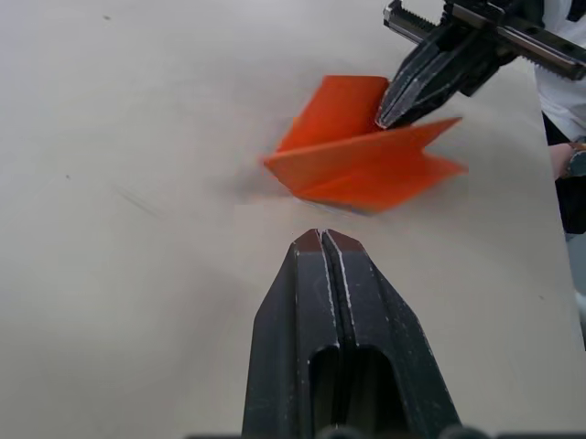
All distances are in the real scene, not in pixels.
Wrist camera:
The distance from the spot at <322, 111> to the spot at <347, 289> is 135 millimetres.
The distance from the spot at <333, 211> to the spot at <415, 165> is 67 millimetres.
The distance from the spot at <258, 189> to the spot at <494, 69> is 150 millimetres.
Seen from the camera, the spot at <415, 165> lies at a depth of 216 millimetres.
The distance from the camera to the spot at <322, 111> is 183 millimetres.
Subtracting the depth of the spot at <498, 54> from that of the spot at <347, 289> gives -127 millimetres.
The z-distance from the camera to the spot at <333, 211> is 186 millimetres.
